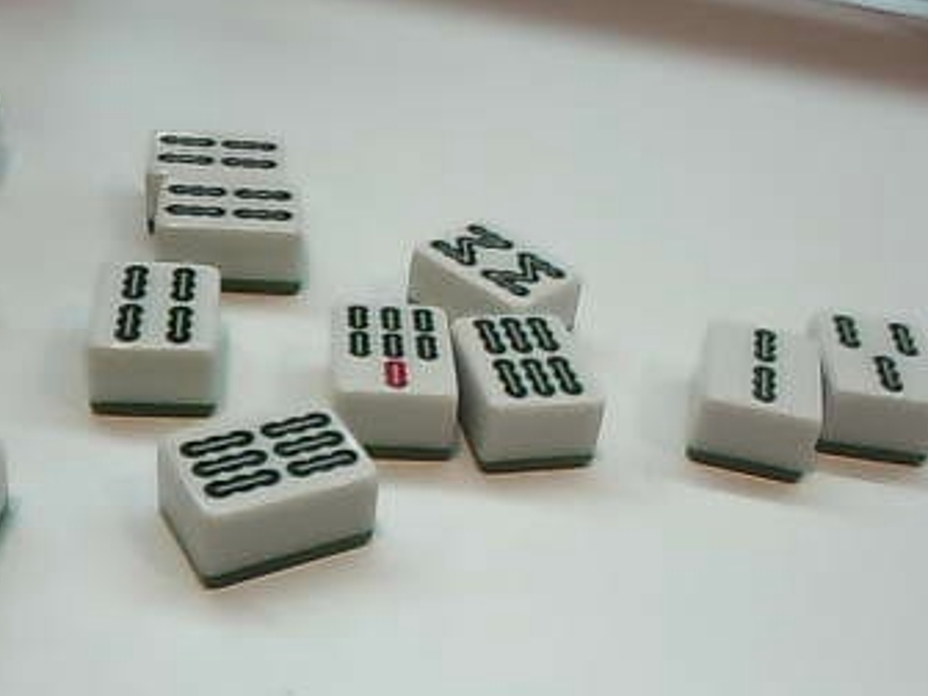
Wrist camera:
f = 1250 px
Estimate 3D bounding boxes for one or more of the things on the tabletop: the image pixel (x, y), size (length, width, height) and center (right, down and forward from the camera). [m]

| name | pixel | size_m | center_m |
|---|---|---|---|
| white mahjong tile | [241, 498] | [0.046, 0.032, 0.022] | [-0.047, 0.036, 0.294] |

